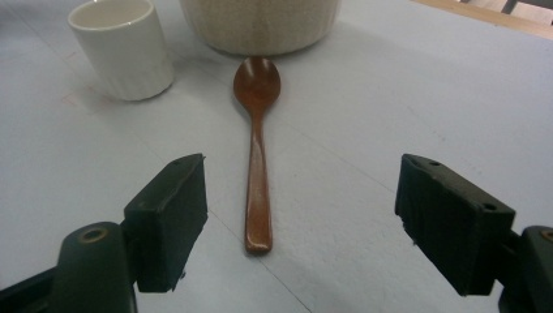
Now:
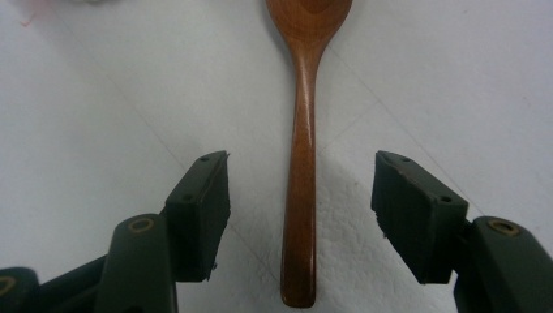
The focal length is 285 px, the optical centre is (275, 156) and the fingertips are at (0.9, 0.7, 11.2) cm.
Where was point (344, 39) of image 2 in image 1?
[279, 109]
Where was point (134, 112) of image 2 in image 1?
[149, 149]
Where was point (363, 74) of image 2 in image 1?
[292, 123]
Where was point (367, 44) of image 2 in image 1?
[292, 111]
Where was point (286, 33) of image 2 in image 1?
[245, 103]
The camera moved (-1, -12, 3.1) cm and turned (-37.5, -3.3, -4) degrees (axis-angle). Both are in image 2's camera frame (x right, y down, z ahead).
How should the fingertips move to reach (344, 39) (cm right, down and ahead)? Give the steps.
Match in image 1: (279, 109)
Lens distortion: small
Corrected for the turn = (279, 109) rotated by (37.5, 3.3, 4) degrees = (315, -147)
Parallax in y = -147 - 39 = -186 px
Pixels from centre = -147 - 156 = -303 px
Depth = (focal length * move down - pixels from centre * move ahead) / parallax = (285 * (-12) - (-303) * 3.1) / (-186) = (-3420 - (-939.3)) / (-186) = -2480.7 / (-186) = 13.3 cm
Right of the camera = (x - centre x) * depth / focal length = (344 - 275) * 13.3 / 285 = 3.2 cm
Down from the camera = (y - centre y) * depth / focal length = (39 - 156) * 13.3 / 285 = -5.5 cm
From the fingertips = (right, down, depth) - fingertips = (3.2, -5.5, 13.3) - (0.9, 0.7, 11.2) = (2.3, -6.2, 2.1) cm
Between the fingers? no
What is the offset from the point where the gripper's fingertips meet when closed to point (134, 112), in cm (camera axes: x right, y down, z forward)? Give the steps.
Match in image 1: (149, 149)
Lens distortion: small
Corrected for the turn = (149, 149) rotated by (37.5, 3.3, 4) degrees = (144, -83)
Parallax in y = -83 - 112 = -195 px
Pixels from centre = -83 - 156 = -239 px
Depth = (focal length * move down - pixels from centre * move ahead) / parallax = (285 * (-12) - (-239) * 3.1) / (-195) = (-3420 - (-740.9)) / (-195) = -2679.1 / (-195) = 13.7 cm
Right of the camera = (x - centre x) * depth / focal length = (134 - 275) * 13.7 / 285 = -6.8 cm
Down from the camera = (y - centre y) * depth / focal length = (112 - 156) * 13.7 / 285 = -2.1 cm
From the fingertips = (right, down, depth) - fingertips = (-6.8, -2.1, 13.7) - (0.9, 0.7, 11.2) = (-7.7, -2.8, 2.5) cm
Between the fingers? no
